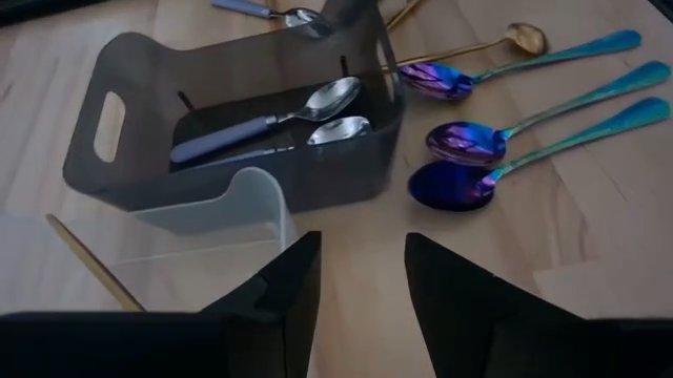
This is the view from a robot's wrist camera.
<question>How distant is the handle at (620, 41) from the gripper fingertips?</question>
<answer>31.2 cm.</answer>
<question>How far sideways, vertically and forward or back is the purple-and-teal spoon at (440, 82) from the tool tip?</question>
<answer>Right by 6.7 cm; up by 4.6 cm; forward by 17.7 cm.</answer>
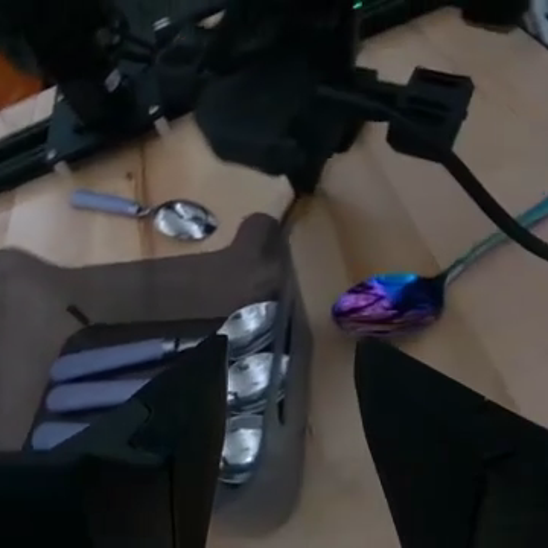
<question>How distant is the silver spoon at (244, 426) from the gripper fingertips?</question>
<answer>13.9 cm.</answer>
